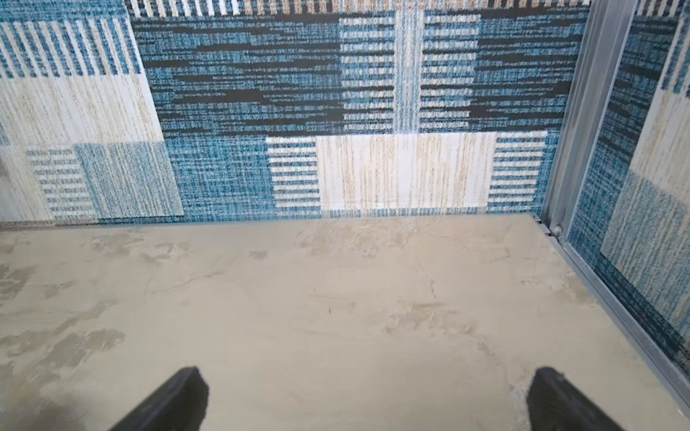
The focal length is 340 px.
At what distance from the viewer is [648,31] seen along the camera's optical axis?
1.069 ft

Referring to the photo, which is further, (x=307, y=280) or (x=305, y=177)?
(x=305, y=177)

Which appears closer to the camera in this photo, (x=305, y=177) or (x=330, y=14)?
(x=330, y=14)

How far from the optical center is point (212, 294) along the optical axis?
0.381 m

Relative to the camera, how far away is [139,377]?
0.306 m

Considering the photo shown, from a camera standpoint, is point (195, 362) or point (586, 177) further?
point (586, 177)

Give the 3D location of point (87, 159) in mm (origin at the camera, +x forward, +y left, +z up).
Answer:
(506, 366, 76)

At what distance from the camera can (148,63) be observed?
1.448 ft

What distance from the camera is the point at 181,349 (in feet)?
1.072

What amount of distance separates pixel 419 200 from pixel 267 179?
0.758 ft

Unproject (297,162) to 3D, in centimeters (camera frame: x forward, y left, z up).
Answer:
(49.3, 6.7, 7.3)

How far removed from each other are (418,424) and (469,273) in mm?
173

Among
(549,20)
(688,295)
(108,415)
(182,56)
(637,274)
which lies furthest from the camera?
(182,56)

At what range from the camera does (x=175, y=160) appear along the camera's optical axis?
0.501 metres

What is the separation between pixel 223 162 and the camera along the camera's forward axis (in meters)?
0.498

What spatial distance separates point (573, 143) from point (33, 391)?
62.1cm

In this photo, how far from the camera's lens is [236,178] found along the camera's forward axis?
0.510 meters

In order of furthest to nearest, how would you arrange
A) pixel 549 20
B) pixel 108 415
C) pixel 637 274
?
pixel 549 20 → pixel 637 274 → pixel 108 415

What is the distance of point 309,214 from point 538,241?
0.324 metres

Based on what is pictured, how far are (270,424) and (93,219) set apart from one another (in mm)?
453

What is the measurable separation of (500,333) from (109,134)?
54.5cm

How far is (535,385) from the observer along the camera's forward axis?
0.302 feet

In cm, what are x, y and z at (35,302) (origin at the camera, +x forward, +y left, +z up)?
(38.9, 32.8, -8.6)
